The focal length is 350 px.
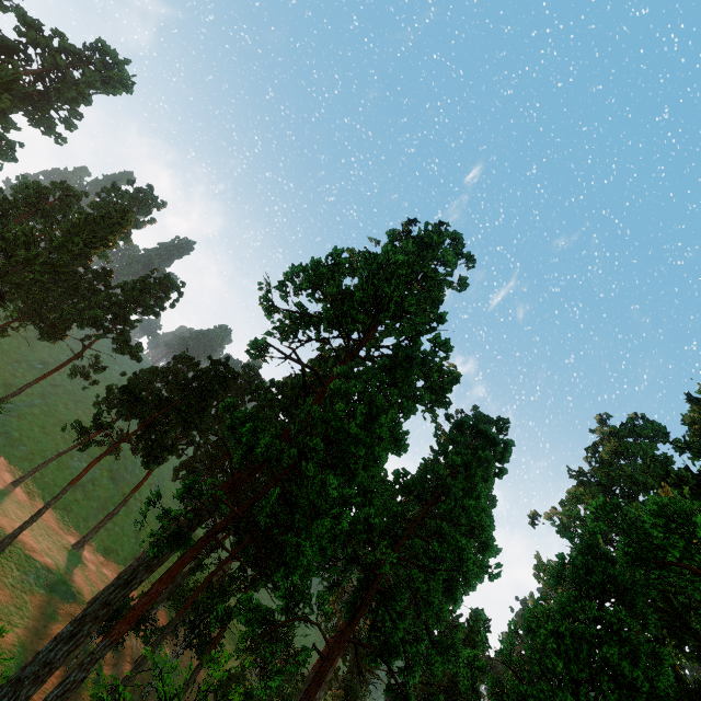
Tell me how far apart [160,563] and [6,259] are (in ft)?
157

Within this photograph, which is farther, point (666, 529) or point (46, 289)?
point (46, 289)

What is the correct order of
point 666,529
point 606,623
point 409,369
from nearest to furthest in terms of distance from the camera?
point 666,529, point 606,623, point 409,369

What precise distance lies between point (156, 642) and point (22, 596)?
1095cm

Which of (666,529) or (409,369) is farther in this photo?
(409,369)

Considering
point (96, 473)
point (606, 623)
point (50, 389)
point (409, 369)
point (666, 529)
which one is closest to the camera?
point (666, 529)

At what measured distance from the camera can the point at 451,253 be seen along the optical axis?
118ft

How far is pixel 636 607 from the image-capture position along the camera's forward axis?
14.2m

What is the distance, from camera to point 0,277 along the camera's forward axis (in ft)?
151

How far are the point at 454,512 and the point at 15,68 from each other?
9554cm

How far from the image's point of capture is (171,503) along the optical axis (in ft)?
229

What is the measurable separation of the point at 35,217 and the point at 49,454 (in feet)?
117

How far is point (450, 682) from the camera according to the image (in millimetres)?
35969

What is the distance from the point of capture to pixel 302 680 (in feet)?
132

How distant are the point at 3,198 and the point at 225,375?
40.8m

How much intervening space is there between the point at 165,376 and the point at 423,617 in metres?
43.7

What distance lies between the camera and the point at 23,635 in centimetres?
2412

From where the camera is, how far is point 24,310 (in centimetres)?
4659

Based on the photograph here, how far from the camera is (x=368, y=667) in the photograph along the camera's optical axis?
49594 mm

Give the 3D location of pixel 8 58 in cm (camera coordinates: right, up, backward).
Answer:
(-5856, 4994, -5997)

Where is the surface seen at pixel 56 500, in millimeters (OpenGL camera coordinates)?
(-25709, -13070, -30641)

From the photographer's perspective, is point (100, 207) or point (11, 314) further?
point (100, 207)

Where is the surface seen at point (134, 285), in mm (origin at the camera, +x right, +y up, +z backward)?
(-31939, 9622, -51750)
